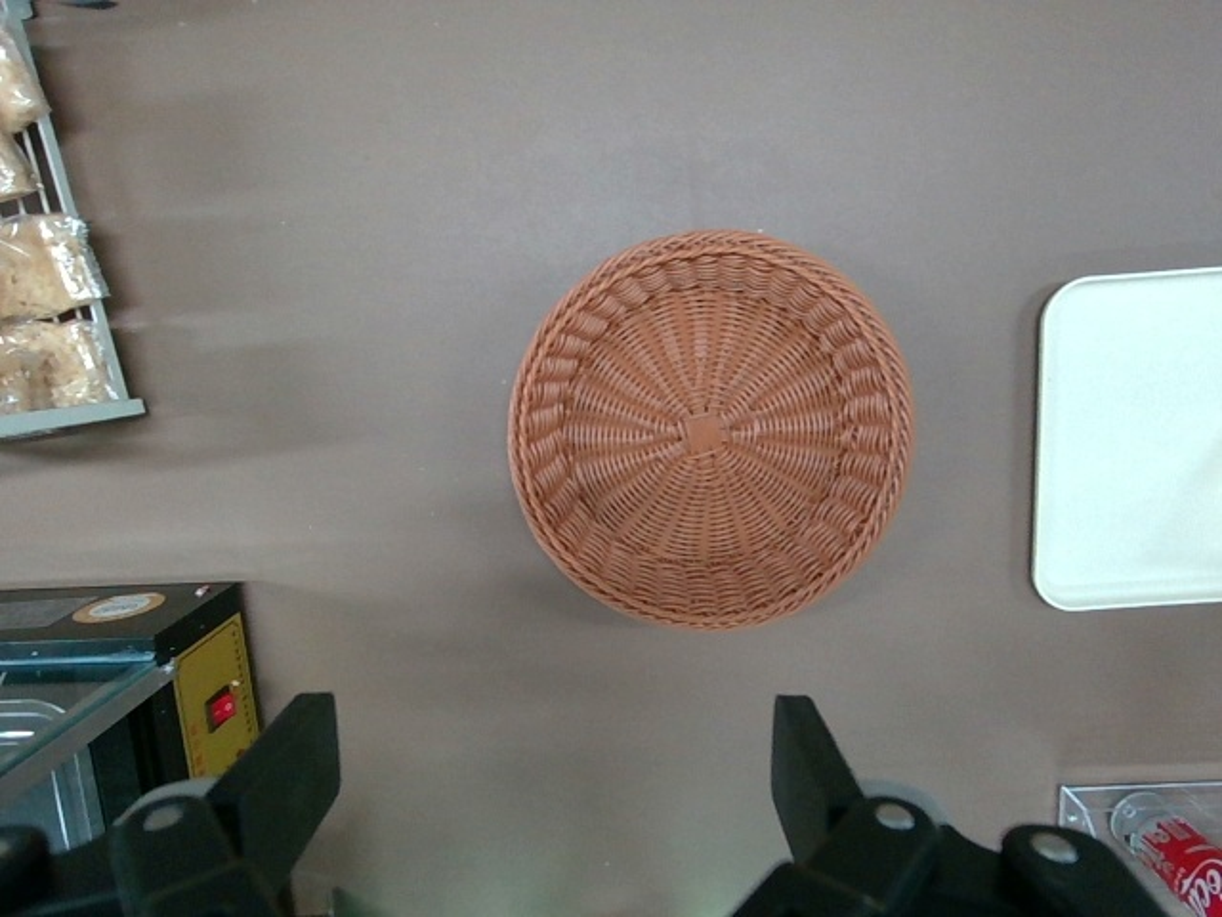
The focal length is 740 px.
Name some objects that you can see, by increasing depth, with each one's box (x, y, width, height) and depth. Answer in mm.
1. clear plastic food bag: [0, 214, 107, 105]; 543 mm
2. clear plastic food bag: [0, 340, 34, 76]; 545 mm
3. clear plastic food bag: [0, 319, 118, 90]; 551 mm
4. gray metal rack: [0, 0, 145, 439]; 555 mm
5. round wicker basket: [510, 231, 403, 398]; 576 mm
6. white rectangular tray: [1033, 267, 189, 344]; 586 mm
7. red soda can: [1111, 791, 111, 126]; 621 mm

